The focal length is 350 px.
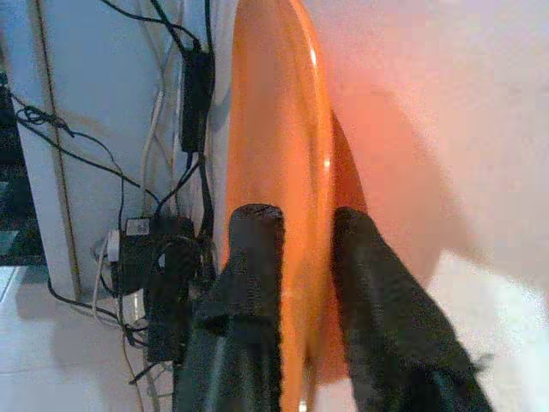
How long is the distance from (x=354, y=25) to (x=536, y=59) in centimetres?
7.4

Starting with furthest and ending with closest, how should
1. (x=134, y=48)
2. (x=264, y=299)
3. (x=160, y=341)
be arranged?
(x=134, y=48)
(x=160, y=341)
(x=264, y=299)

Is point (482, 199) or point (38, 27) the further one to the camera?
point (38, 27)

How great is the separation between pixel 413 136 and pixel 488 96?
23 mm

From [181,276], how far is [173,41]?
0.31 m

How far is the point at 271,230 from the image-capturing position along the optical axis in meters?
0.09

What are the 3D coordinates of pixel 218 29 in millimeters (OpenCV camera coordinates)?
(-68, -208, 401)

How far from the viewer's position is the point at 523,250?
7.7 centimetres

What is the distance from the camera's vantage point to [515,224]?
0.256 feet

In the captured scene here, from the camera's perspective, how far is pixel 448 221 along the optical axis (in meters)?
0.09

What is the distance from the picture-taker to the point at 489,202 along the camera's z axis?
0.274ft

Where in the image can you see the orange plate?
(287, 164)

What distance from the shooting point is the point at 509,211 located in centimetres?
7.9

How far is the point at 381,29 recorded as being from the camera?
4.61 inches

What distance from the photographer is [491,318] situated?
0.08 metres

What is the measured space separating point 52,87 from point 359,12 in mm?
464

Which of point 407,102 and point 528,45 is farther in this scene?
point 407,102

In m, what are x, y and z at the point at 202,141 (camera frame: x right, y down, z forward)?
(-0.099, -0.090, 0.462)
